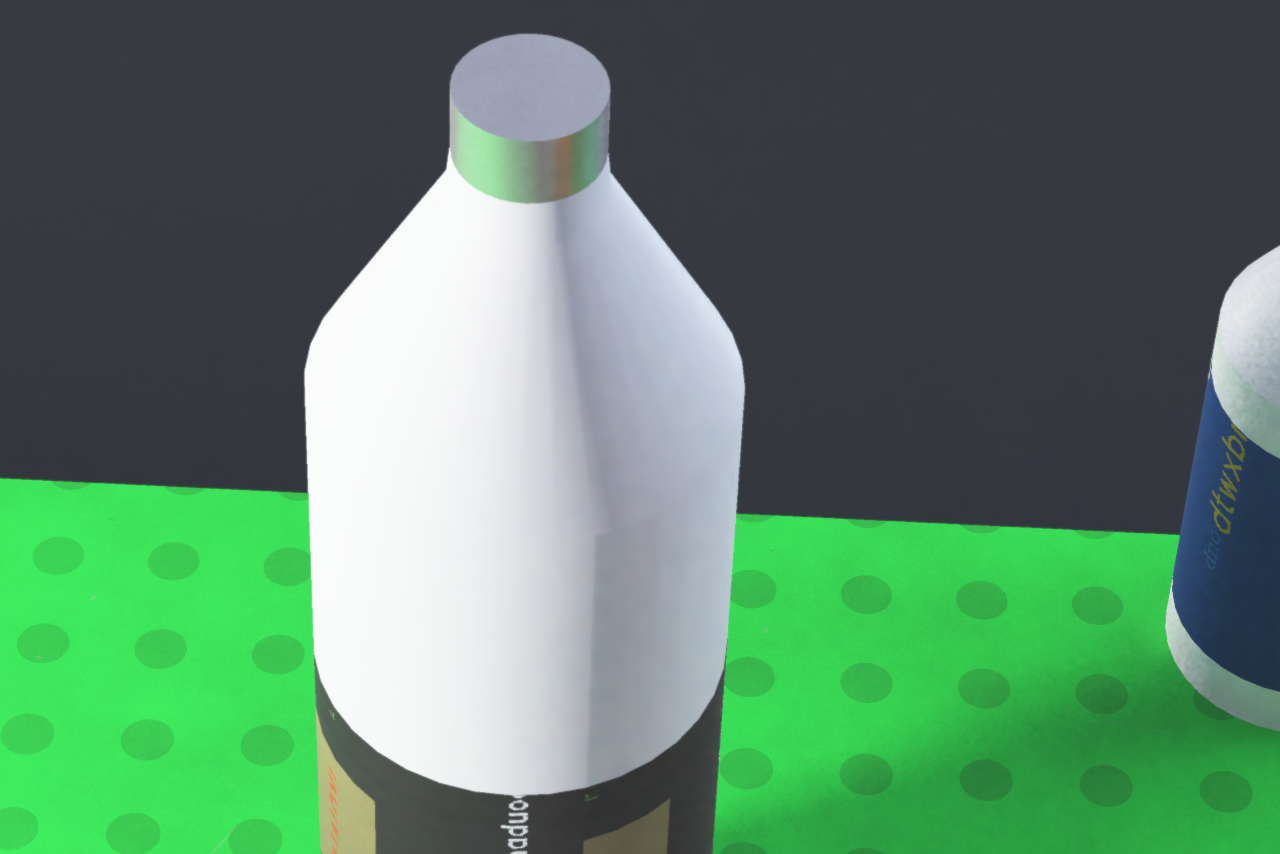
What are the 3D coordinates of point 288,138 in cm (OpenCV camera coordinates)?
(-18.5, -15.2, 230.2)

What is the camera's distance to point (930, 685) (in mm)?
1127

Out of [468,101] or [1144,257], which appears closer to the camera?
[468,101]

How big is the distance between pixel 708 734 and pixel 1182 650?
0.238m

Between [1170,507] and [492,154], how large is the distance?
1.362 metres

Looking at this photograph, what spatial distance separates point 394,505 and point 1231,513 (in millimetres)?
302

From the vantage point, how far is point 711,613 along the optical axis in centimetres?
89.5

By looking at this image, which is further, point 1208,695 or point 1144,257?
point 1144,257

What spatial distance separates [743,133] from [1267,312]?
127.8 cm

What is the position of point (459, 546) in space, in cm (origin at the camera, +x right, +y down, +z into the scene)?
(-3.5, 2.3, 84.7)

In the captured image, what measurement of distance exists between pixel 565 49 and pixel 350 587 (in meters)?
0.124

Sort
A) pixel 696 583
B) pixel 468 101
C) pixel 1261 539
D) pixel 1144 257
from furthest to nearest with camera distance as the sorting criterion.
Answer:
1. pixel 1144 257
2. pixel 1261 539
3. pixel 696 583
4. pixel 468 101

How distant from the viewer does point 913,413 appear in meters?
2.178

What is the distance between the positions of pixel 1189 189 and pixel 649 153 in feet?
0.934

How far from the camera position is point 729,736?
111.3cm

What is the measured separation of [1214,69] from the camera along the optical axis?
7.752 feet

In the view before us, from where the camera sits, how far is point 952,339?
7.265 ft

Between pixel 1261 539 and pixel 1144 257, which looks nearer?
pixel 1261 539

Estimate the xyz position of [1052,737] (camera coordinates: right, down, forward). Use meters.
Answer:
(0.105, 0.079, 1.116)

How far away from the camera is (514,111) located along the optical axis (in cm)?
81.2

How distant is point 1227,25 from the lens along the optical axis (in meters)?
2.388

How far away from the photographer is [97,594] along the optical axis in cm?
113.9

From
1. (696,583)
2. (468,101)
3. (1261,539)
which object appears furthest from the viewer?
(1261,539)
